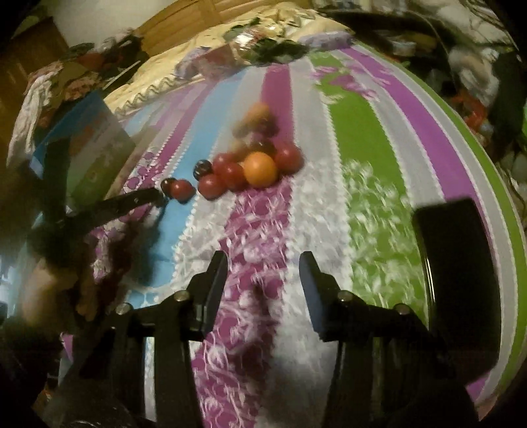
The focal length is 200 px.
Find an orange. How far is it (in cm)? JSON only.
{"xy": [260, 170], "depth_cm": 19.3}
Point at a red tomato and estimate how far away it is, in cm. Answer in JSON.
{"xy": [233, 175], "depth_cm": 20.7}
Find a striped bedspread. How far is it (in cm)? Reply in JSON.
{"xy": [385, 149], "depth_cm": 17.4}
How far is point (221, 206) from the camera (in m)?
0.213
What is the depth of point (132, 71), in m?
1.134
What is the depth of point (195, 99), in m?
0.457
